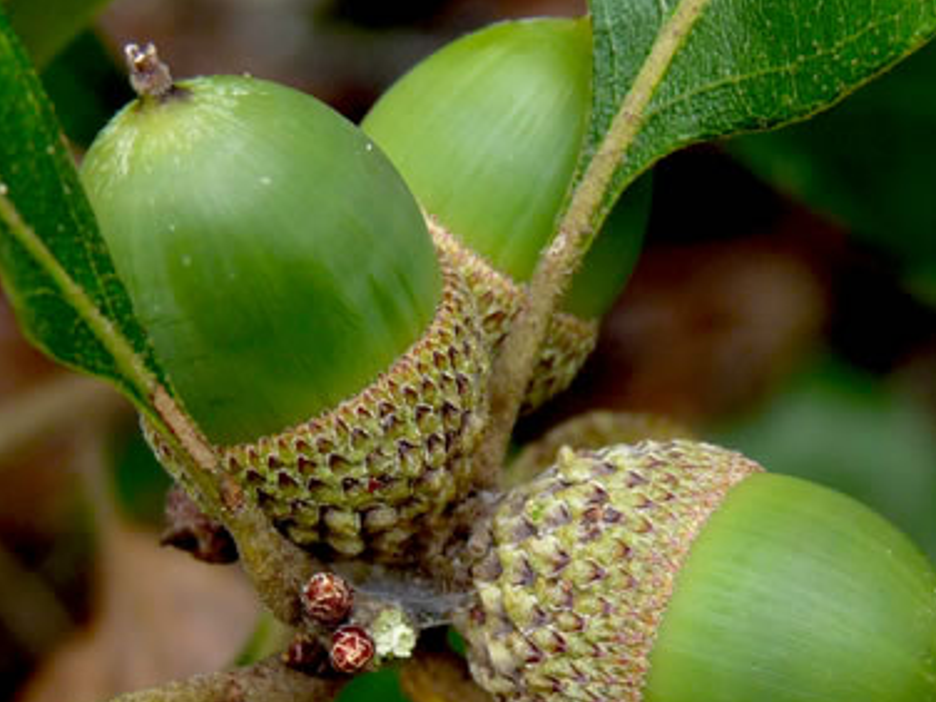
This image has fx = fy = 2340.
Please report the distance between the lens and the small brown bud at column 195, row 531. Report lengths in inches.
4.7 in

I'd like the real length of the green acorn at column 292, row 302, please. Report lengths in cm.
2.5 cm

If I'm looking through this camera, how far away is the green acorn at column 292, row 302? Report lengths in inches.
4.1 in

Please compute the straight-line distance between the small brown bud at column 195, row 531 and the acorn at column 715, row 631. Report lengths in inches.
1.2 in

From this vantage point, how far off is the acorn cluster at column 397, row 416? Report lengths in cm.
11.0 cm

